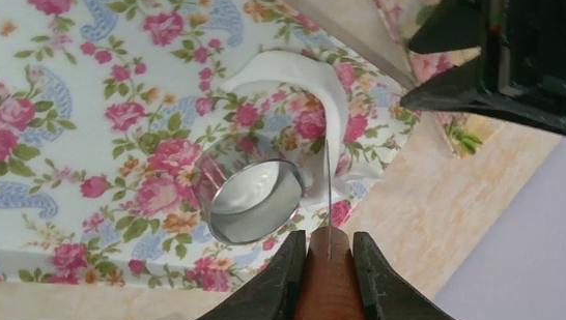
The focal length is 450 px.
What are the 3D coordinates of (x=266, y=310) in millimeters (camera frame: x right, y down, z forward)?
(-3, 28, 83)

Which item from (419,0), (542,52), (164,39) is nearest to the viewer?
(542,52)

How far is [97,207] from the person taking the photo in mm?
287

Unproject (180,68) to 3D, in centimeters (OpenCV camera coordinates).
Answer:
(-5.5, -5.0, 26.1)

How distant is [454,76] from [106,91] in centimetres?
18.0

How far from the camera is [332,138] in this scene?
0.329 m

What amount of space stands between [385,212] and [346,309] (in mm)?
371

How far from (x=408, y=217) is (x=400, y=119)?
0.145m

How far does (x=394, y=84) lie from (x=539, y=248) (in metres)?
0.354

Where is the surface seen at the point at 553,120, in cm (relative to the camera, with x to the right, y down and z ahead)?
(13.4, -2.0, 20.6)

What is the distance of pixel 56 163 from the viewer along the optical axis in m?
0.260

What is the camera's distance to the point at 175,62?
258 millimetres

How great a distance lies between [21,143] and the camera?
24.7 cm

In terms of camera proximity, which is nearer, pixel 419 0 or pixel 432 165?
pixel 419 0

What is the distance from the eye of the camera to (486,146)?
0.463 meters

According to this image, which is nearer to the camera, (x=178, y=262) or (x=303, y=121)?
(x=303, y=121)

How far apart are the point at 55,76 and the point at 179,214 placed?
0.401 feet

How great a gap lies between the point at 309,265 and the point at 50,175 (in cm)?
19.9

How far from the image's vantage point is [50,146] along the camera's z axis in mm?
254

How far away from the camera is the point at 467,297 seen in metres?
0.600

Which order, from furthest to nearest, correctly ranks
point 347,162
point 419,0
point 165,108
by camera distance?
point 347,162, point 419,0, point 165,108

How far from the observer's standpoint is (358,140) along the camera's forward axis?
36.2 centimetres

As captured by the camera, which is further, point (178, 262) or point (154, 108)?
point (178, 262)
